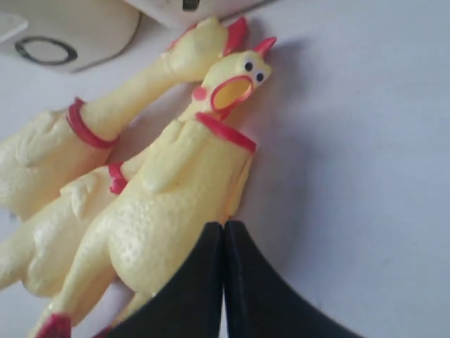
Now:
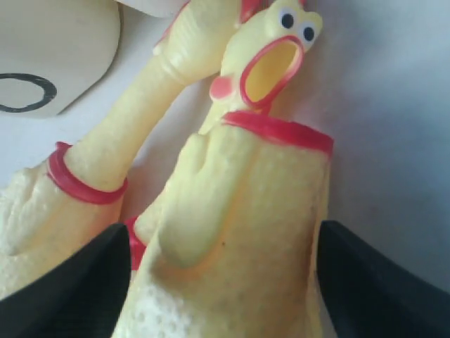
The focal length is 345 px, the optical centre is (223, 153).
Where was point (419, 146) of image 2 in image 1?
[303, 160]
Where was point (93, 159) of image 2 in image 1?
[101, 116]
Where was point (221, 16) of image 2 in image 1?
[212, 47]
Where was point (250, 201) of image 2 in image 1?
[197, 165]
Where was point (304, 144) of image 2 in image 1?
[235, 142]
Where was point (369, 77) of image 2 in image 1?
[290, 112]
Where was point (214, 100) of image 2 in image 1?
[193, 100]
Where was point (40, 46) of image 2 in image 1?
[77, 23]
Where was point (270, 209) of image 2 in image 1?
[207, 172]
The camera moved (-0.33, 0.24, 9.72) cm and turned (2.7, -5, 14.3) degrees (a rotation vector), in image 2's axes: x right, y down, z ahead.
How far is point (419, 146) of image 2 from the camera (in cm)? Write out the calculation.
In image 1: (303, 160)
Lens distortion: small
Without the rotation = (303, 160) rotated by (-2.7, 5, -14.3) degrees = (336, 152)
Parallax in x = 336 - 419 = -83 px
Pixels from centre = 336 - 223 = 113 px
Depth = (focal length · move right - pixels from centre · move ahead) / parallax = (345 · (-0.33) - 113 · 9.72) / (-83) = (-113.85 - 1098.36) / (-83) = -1212.21 / (-83) = 14.6 cm
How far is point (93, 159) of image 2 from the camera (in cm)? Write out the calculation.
In image 1: (101, 116)
Lens distortion: small
Without the rotation = (101, 116) rotated by (-2.7, 5, -14.3) degrees = (131, 160)
Parallax in x = 131 - 93 = 38 px
Pixels from centre = 131 - 223 = -92 px
Depth = (focal length · move right - pixels from centre · move ahead) / parallax = (345 · (-0.33) - (-92) · 9.72) / 38 = (-113.85 - (-894.24)) / 38 = 780.39 / 38 = 20.5 cm
